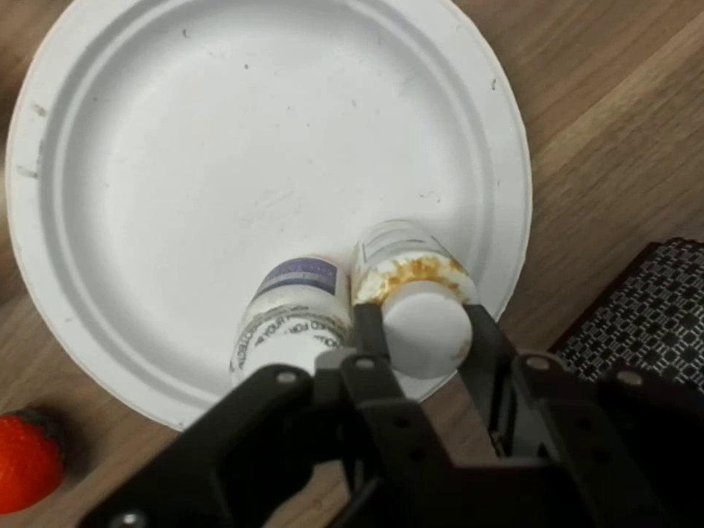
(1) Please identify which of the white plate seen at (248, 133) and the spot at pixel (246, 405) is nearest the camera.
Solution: the spot at pixel (246, 405)
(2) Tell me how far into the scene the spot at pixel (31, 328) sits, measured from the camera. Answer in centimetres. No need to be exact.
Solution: 26 cm
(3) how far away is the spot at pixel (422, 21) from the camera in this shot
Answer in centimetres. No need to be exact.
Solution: 21 cm
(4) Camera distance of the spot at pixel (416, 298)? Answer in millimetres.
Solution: 156 mm
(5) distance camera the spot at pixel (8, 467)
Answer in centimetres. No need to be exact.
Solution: 23 cm
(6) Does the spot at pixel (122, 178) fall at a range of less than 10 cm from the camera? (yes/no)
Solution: no
